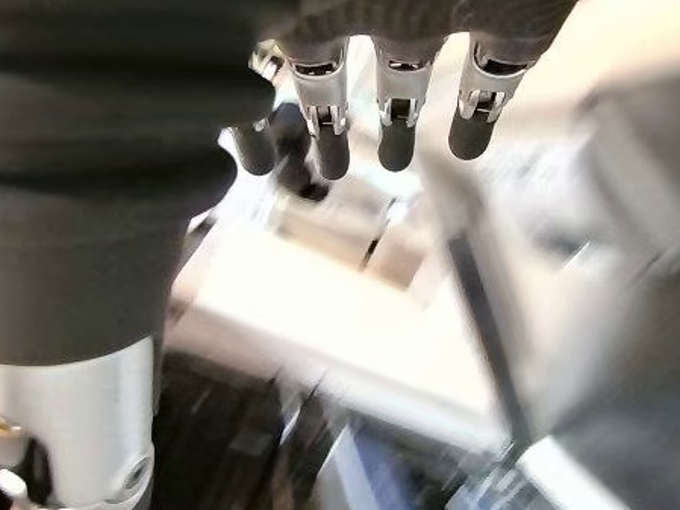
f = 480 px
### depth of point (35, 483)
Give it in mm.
96 mm

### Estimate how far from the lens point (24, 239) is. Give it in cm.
6.3 cm

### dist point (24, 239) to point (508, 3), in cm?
8.1 cm

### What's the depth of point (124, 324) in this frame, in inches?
3.2 in

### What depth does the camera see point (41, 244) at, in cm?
6.5 cm

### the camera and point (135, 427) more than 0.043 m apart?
Yes

